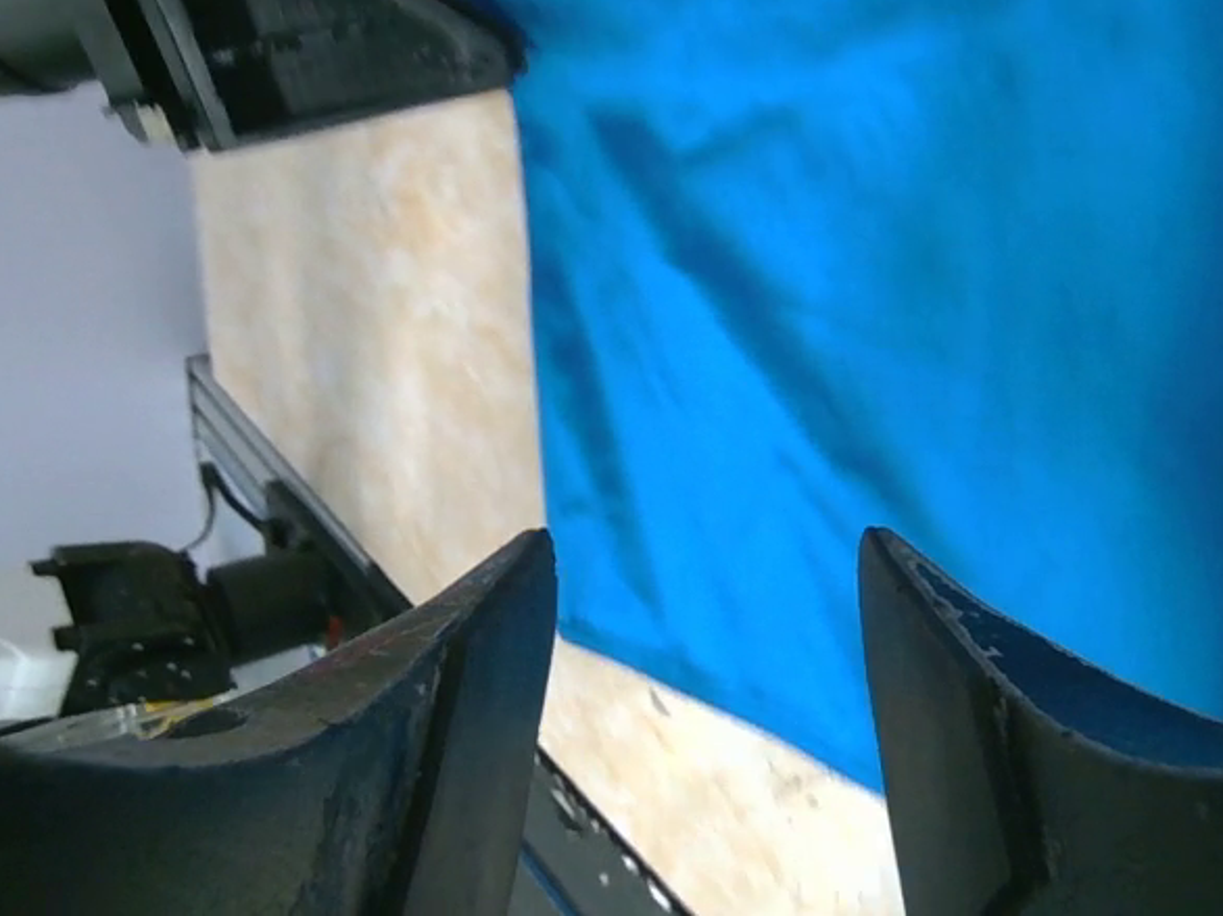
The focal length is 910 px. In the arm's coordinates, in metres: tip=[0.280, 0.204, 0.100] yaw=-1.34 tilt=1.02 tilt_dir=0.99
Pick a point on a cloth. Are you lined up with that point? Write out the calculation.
Cloth: pixel (933, 291)
Where the gripper would land if lowered vertically: (987, 462)
Gap right in the picture ≈ -0.015 m
Gap up in the picture ≈ 0.038 m
Picture right, in the arm's axes = (cos(yaw), sin(yaw)) = (cos(-1.34), sin(-1.34)) = (0.229, -0.973)
Picture up, in the arm's axes = (-sin(yaw), cos(yaw)) = (0.973, 0.229)
Move = gap right × picture right + gap up × picture up = -0.015 × (0.229, -0.973) + 0.038 × (0.973, 0.229) = (0.034, 0.023) m
Goal = tip + move = (0.280, 0.204) + (0.034, 0.023) = (0.314, 0.227) m
Distance to move = √(0.034² + 0.023²) = 0.041 m
Lined up (within 0.02 m)? 0.041 ≥ 0.02, so no
